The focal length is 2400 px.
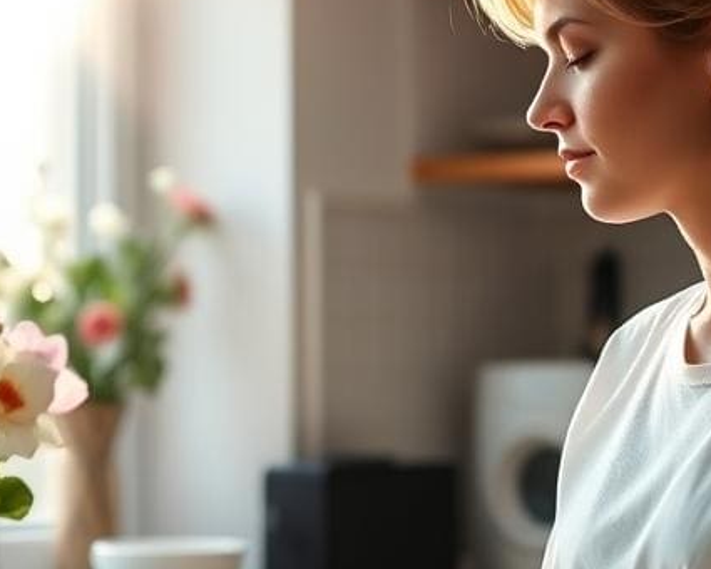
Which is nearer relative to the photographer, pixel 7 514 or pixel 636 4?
pixel 636 4

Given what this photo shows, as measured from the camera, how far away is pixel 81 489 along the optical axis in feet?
11.4

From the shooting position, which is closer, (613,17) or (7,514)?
(613,17)

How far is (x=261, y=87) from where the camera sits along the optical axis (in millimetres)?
3594

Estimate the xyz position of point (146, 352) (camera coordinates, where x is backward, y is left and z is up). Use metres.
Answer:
(-3.47, 0.30, -0.10)

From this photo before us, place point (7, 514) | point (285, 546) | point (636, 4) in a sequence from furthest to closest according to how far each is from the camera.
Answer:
point (285, 546) → point (7, 514) → point (636, 4)

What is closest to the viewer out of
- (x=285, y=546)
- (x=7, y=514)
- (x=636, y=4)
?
(x=636, y=4)

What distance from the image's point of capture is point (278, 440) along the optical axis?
141 inches

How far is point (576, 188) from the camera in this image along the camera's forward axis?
154 inches

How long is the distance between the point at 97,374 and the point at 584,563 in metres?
1.85

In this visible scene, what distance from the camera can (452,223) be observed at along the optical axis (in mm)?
3880

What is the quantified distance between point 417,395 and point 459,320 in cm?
17

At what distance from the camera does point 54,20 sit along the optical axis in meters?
3.65

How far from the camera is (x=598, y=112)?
5.35ft

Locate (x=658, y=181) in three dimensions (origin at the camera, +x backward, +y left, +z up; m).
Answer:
(-1.64, -0.21, 0.07)

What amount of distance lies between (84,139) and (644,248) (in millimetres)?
940

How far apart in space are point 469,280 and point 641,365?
2.15 metres

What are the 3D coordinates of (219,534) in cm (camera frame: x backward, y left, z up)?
(-365, 21, -38)

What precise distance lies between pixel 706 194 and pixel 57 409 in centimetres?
54

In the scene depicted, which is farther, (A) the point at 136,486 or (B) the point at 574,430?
(A) the point at 136,486

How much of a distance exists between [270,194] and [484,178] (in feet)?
1.11

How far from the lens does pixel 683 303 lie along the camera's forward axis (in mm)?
1782

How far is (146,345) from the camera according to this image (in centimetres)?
347
